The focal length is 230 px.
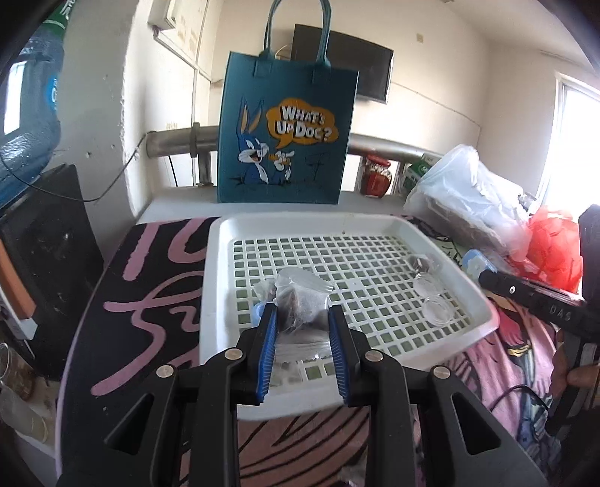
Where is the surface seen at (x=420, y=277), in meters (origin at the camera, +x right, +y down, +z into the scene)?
(0.155, 0.033, 0.272)

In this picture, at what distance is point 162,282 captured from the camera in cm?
23.0

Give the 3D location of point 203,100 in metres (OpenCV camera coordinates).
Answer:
(-0.527, -0.811, 0.963)

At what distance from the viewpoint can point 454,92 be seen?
140.5 centimetres

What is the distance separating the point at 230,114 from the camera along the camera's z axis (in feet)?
1.126

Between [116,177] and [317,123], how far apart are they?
1.299 ft

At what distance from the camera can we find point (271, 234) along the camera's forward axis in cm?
31.9

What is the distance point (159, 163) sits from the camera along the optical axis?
47.7cm

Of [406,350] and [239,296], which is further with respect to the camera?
[239,296]

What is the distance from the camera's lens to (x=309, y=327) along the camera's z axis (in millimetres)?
123

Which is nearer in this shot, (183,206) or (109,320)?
(109,320)

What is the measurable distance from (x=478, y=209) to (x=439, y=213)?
0.106 m

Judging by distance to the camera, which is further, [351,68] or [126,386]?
[351,68]

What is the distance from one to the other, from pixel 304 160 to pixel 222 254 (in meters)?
0.281

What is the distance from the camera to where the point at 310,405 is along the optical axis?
120 millimetres

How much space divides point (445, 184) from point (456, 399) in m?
0.526

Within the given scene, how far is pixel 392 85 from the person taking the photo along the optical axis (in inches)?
52.55
